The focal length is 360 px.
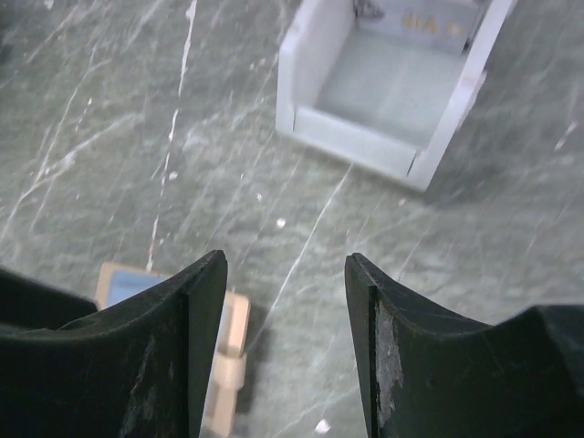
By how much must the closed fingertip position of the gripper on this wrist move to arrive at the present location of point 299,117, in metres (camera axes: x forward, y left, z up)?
(0.110, -0.004, 0.088)

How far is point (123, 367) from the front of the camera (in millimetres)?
65

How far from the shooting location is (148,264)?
1.054 ft

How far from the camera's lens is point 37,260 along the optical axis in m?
0.35

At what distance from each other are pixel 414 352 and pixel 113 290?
31.4 cm

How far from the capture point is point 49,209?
354mm

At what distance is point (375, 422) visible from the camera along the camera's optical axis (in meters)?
0.10

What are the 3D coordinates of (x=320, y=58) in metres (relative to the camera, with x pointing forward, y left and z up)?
(0.270, -0.017, 0.119)

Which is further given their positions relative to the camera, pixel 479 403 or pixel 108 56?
pixel 108 56

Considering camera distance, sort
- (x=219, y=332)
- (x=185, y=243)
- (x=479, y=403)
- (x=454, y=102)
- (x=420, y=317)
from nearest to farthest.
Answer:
(x=479, y=403), (x=420, y=317), (x=454, y=102), (x=219, y=332), (x=185, y=243)

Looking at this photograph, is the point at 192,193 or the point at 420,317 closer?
the point at 420,317

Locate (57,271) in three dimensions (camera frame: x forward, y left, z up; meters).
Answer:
(0.343, 0.233, -0.053)

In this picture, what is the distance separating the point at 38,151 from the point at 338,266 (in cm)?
32.8

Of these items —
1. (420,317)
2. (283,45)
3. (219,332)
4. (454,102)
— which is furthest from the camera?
(219,332)

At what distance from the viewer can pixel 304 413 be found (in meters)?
0.27

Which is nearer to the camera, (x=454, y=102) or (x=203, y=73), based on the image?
(x=454, y=102)

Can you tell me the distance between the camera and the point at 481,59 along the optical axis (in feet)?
0.66

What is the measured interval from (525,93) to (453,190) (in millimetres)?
91

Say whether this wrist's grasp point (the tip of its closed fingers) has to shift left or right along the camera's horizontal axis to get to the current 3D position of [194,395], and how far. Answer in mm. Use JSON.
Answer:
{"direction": "left", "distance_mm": 28}

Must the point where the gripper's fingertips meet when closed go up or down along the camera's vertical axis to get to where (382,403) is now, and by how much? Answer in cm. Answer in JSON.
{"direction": "down", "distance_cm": 2.9}

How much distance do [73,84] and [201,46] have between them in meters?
0.15

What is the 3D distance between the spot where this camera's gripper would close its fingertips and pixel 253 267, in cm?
15.5

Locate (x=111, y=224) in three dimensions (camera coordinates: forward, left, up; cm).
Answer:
(33.5, 17.6, -0.8)

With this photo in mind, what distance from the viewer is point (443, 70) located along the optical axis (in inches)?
11.07

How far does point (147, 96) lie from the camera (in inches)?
13.56

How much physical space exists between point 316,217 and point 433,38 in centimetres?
16.5

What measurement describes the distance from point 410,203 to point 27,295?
262 mm
